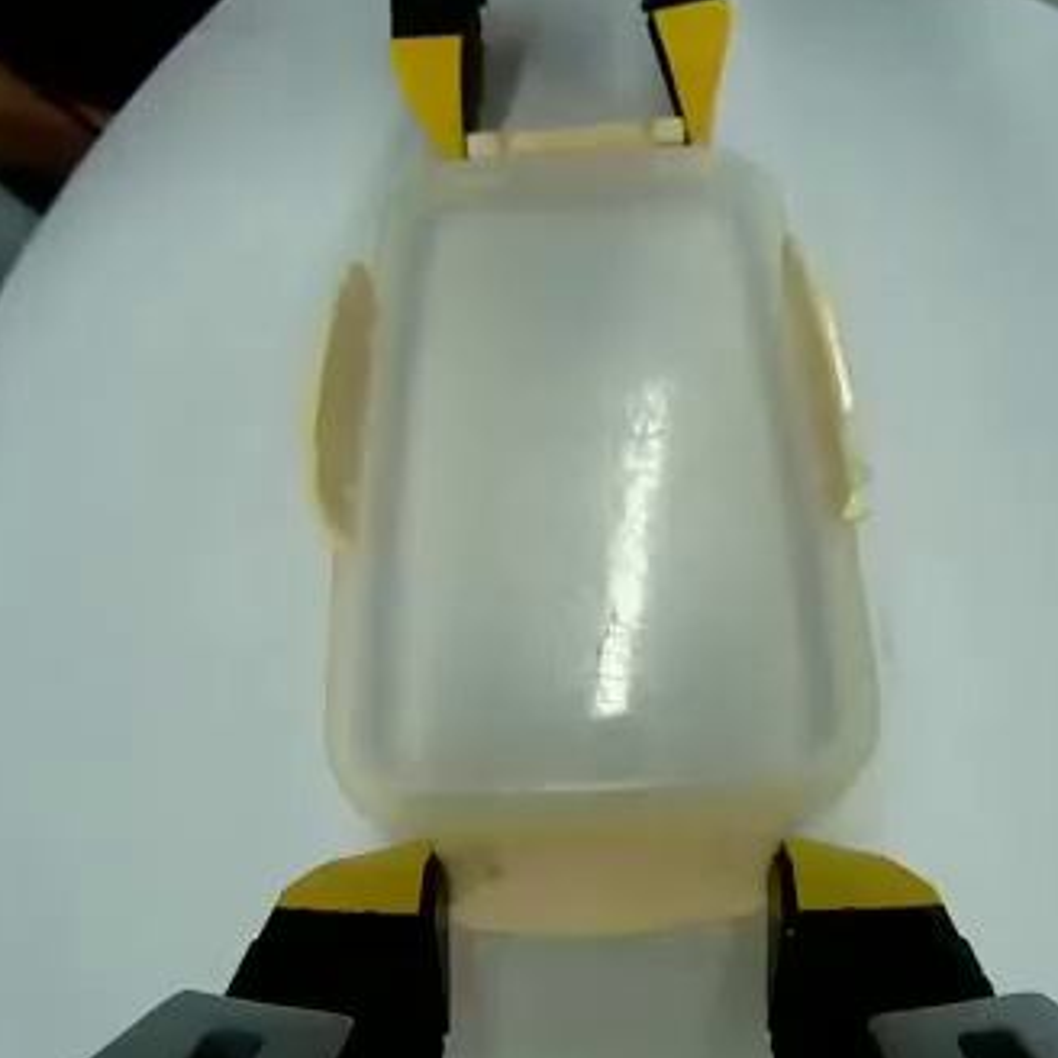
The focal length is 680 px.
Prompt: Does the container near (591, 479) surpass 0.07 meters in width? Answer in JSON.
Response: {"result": true}

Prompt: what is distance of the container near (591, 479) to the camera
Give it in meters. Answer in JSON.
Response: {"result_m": 0.146}

